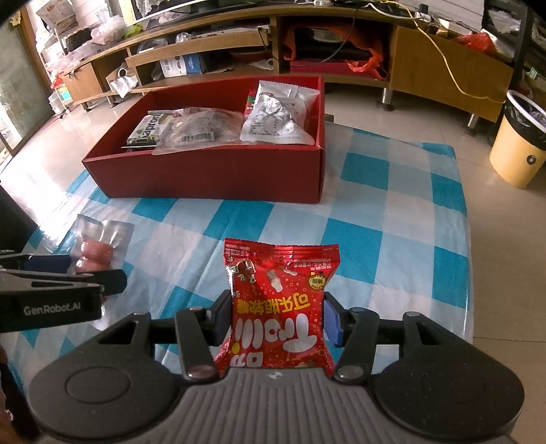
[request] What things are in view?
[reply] Red snack bag, red box, clear packets, checked cloth, gripper, shelf, bin.
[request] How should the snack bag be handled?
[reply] Grip it gently by the sides to avoid crushing the contents.
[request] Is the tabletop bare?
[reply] No, several things are on it.
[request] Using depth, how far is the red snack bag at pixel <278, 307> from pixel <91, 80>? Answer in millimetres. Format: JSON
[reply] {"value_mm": 1667}
